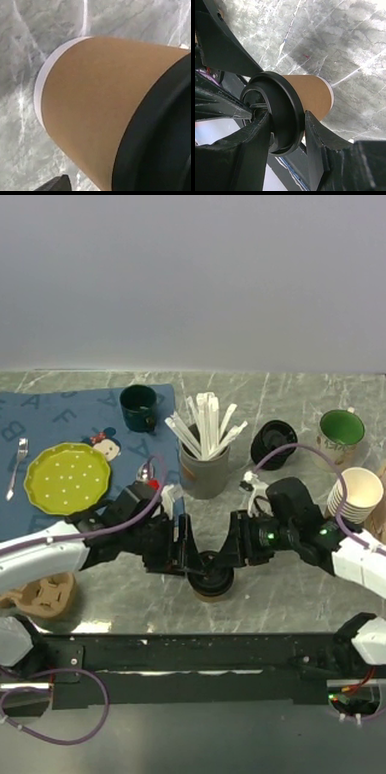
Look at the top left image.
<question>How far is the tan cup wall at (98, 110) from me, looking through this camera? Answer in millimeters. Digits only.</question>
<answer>150</answer>
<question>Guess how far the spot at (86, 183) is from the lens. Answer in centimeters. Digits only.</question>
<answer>24.8</answer>
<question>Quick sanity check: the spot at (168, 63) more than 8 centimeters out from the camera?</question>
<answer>yes</answer>
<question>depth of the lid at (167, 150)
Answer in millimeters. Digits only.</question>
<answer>124</answer>
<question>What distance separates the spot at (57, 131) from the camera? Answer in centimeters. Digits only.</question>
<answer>17.9</answer>
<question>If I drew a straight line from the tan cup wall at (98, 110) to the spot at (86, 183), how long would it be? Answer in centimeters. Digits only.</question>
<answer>11.0</answer>
